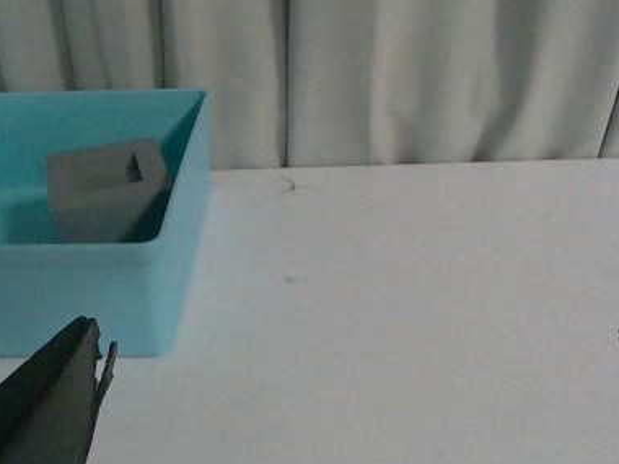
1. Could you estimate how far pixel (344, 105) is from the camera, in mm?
618 mm.
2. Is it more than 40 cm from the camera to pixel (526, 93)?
Yes.
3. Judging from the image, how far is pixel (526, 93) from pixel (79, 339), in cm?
59.8 cm.
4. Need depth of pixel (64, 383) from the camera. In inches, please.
3.4 in.
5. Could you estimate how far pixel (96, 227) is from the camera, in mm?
465 mm.
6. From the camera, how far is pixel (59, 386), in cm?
8.4 cm.
